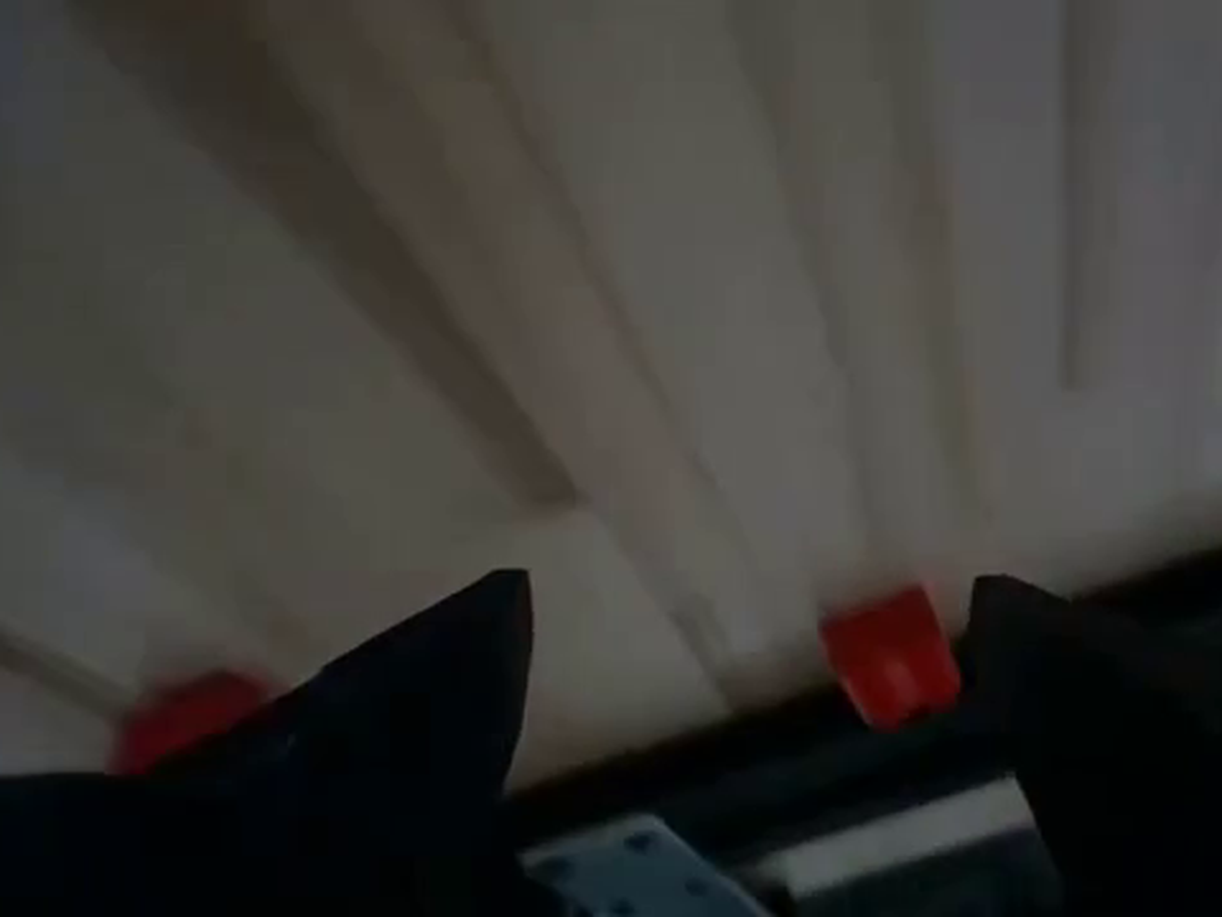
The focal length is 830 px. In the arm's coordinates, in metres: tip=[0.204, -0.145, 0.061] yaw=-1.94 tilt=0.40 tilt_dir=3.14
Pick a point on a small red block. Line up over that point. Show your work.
Small red block: at (889, 655)
Where the gripper would land: (682, 320)
Offset right in the picture ≈ 0.057 m
Offset up in the picture ≈ -0.110 m
Picture right, in the arm's axes = (cos(yaw), sin(yaw)) = (cos(-1.94), sin(-1.94)) = (-0.361, -0.933)
Picture up, in the arm's axes = (-sin(yaw), cos(yaw)) = (0.933, -0.361)
Move = offset right × picture right + offset up × picture up = 0.057 × (-0.361, -0.933) + (-0.110) × (0.933, -0.361) = (-0.123, -0.013) m
Goal = tip + move = (0.204, -0.145) + (-0.123, -0.013) = (0.081, -0.158) m
Distance to move = √((-0.123)² + (-0.013)²) = 0.124 m
Already lined up (within 0.02 m)? 0.124 ≥ 0.02, so no
